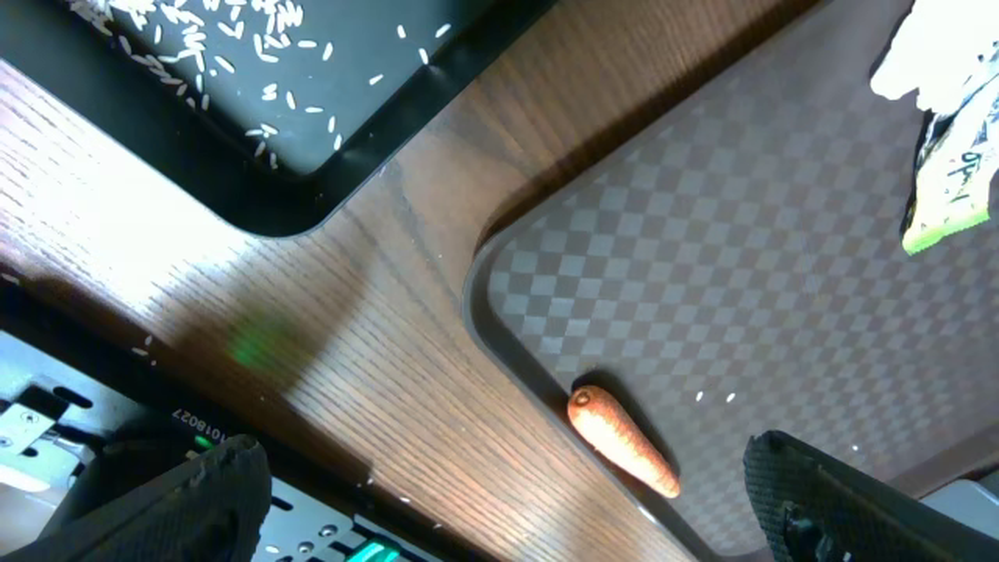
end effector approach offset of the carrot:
15.0 cm
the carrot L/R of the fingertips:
Right
